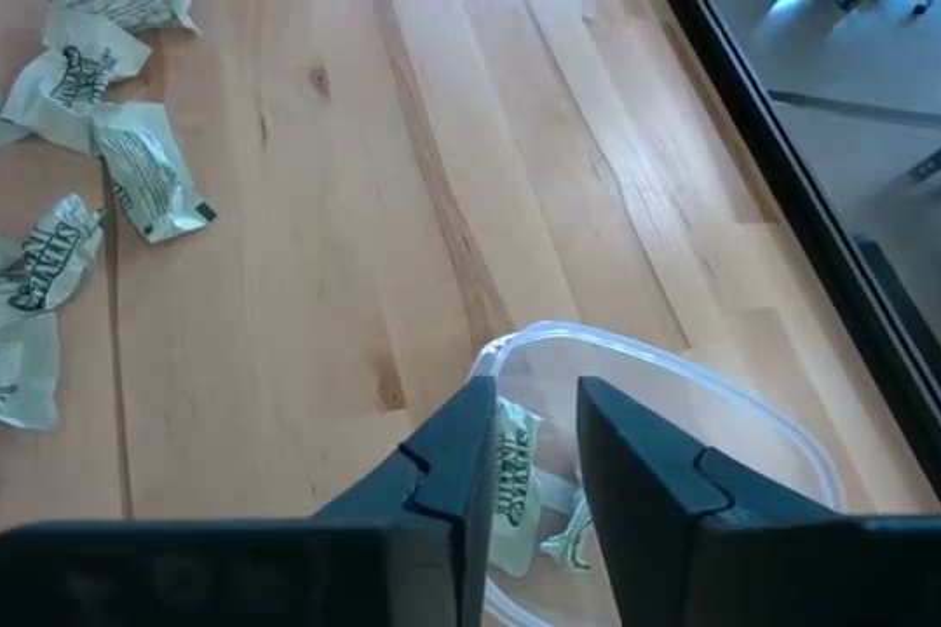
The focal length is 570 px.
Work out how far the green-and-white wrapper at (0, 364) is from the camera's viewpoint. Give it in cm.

15.4 centimetres

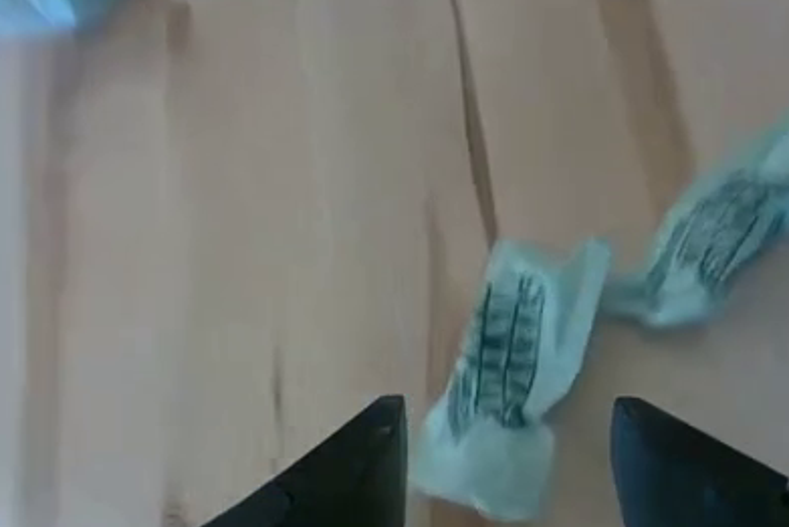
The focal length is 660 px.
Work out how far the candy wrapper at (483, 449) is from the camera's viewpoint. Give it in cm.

12.2 centimetres

